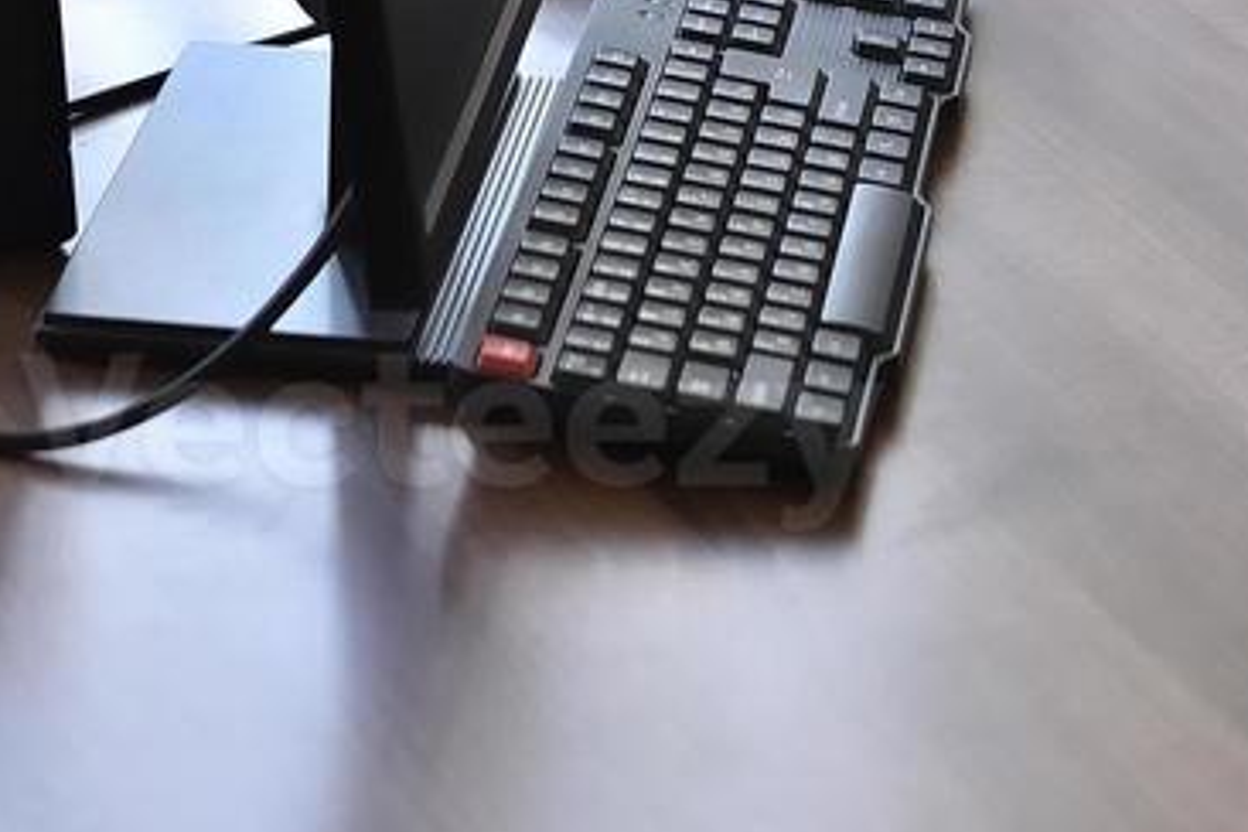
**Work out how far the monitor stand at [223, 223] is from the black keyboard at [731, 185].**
40 centimetres

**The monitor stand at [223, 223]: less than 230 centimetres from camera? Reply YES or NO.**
NO

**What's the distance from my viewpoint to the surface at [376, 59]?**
401 centimetres

